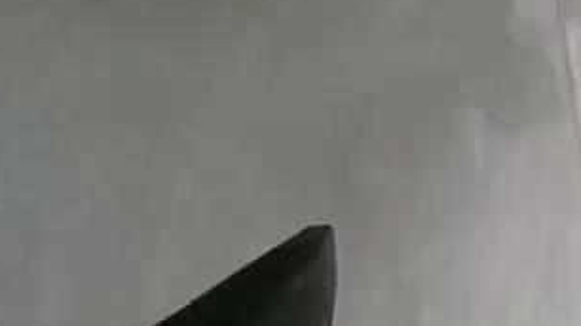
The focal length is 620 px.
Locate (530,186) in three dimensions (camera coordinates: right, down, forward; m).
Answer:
(0.079, 0.008, 0.194)

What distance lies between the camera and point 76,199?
22.8 cm

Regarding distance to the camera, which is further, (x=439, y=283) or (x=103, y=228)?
(x=103, y=228)

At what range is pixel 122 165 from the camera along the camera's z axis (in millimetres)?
232

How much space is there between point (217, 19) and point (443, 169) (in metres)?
0.119

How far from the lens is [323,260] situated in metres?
0.098

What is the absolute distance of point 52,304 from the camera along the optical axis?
0.207 m

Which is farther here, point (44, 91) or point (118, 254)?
point (44, 91)

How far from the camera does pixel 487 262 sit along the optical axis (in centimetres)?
18.3

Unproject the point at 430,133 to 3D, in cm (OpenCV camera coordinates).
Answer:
(4.9, -1.0, 21.4)

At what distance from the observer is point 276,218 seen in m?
0.208

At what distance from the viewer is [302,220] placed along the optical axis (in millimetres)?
205

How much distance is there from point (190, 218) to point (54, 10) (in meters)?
0.130

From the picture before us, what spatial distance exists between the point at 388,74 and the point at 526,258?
0.089 m

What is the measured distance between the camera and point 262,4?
0.266 meters

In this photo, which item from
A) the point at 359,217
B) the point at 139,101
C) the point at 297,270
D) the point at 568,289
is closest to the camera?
the point at 297,270

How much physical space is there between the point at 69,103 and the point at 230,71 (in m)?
0.061

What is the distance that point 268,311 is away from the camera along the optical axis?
0.077 m

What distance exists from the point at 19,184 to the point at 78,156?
21mm

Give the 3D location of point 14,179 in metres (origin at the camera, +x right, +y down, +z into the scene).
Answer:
(-0.094, 0.005, 0.239)

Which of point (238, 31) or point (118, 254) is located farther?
point (238, 31)

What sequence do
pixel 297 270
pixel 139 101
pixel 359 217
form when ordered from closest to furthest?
pixel 297 270
pixel 359 217
pixel 139 101
